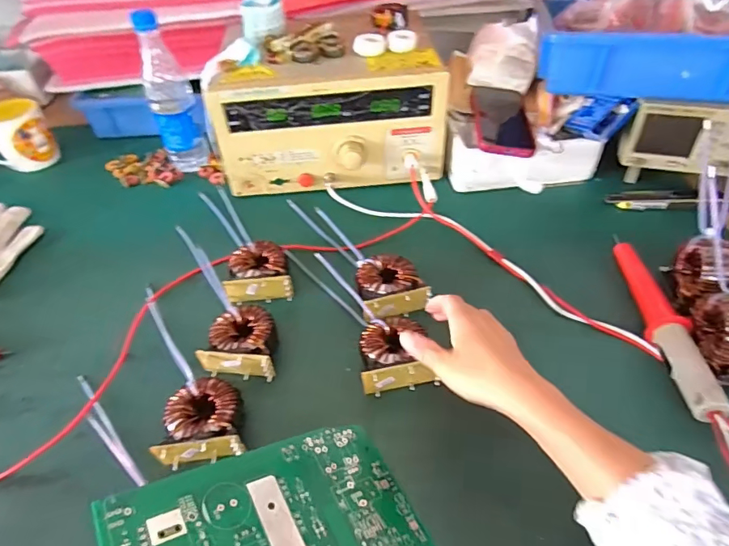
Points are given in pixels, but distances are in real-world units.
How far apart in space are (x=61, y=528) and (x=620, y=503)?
1.430 ft

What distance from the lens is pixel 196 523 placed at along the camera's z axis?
13.10 inches

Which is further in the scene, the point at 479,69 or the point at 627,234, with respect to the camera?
the point at 479,69

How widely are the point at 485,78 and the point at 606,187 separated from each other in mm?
239

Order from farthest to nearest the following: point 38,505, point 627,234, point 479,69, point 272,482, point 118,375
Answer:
point 479,69
point 627,234
point 118,375
point 38,505
point 272,482

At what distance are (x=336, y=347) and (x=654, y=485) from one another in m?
0.337

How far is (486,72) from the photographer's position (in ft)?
2.382

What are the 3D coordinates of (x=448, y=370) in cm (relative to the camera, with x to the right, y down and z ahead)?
(6.8, 7.9, 38.7)

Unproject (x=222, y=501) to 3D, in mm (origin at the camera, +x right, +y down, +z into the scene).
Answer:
(-107, 172, 351)

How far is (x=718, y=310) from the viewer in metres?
0.453

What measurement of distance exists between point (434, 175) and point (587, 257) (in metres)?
0.240

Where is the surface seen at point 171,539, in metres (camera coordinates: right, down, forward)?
(-0.133, 0.184, 0.321)

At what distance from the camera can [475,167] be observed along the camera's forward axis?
69.8 cm

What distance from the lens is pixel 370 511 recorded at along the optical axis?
0.383m

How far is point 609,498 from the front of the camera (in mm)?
300

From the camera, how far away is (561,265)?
66.7 centimetres

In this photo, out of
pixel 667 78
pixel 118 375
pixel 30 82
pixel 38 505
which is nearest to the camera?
pixel 38 505

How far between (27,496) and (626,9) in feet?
2.784

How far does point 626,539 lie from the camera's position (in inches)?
11.71

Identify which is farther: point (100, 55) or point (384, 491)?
point (100, 55)

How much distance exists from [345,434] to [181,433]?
0.149m

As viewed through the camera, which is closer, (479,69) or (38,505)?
(38,505)

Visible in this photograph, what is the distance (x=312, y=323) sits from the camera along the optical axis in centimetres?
56.1
